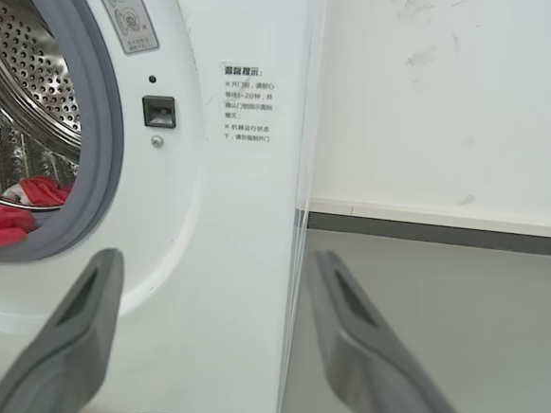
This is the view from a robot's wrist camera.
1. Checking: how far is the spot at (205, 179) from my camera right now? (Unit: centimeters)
32.1 cm.
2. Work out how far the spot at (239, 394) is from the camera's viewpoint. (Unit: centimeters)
44.9 cm.
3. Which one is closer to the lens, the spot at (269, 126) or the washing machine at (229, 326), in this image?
The spot at (269, 126).
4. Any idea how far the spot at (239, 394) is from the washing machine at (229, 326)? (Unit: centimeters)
9.8 cm.
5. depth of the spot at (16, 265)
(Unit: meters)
0.425 m.
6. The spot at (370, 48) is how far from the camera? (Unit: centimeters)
85.0 cm.
